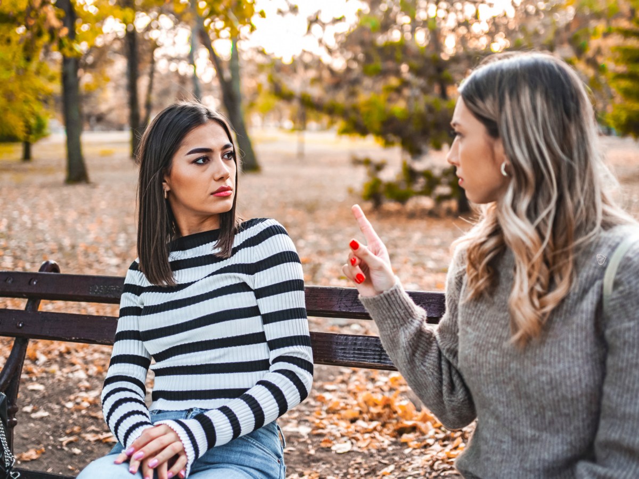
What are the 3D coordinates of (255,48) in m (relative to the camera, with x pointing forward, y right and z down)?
(22.86, -2.39, -7.13)

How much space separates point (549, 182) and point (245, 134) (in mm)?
20624

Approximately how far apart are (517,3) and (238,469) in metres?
10.3

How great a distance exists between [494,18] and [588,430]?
32.8ft

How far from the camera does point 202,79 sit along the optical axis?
1357 inches

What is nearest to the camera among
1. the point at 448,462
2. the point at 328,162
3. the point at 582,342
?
the point at 582,342

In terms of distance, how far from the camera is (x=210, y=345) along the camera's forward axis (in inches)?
86.3

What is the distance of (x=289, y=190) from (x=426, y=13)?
7.39m

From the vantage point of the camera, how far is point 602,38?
15.7 m

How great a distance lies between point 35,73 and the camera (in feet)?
58.9

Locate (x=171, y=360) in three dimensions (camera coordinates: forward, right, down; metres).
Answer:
(2.25, -0.54, 0.44)

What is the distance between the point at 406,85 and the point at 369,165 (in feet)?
5.43

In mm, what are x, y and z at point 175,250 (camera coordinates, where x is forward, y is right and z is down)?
(2410, -563, 43)

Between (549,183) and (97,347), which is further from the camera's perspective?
(97,347)

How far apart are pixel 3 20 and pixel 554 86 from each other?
8.16m

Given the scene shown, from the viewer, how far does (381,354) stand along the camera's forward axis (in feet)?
8.19

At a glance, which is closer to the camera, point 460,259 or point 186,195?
point 460,259

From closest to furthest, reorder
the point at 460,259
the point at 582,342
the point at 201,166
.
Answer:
the point at 582,342 < the point at 460,259 < the point at 201,166

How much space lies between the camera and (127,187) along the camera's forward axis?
54.2 ft

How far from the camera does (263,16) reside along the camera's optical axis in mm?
5121

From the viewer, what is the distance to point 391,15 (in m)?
11.1

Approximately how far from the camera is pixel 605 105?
13.7 meters

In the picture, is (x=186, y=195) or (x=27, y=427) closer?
(x=186, y=195)
